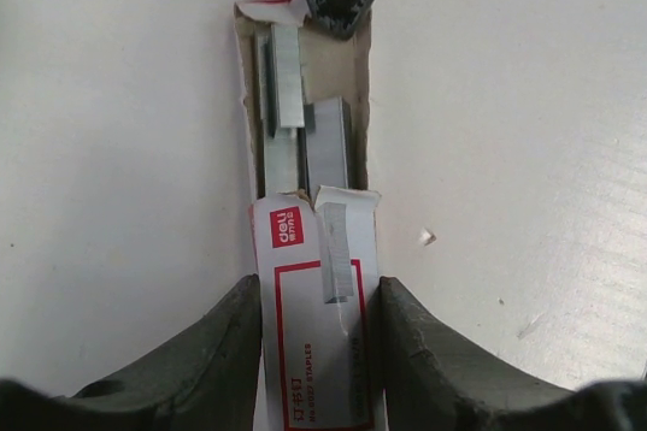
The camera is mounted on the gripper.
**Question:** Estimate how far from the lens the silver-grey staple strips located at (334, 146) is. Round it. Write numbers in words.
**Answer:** Six inches

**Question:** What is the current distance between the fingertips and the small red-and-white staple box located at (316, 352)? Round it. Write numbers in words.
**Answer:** One inch

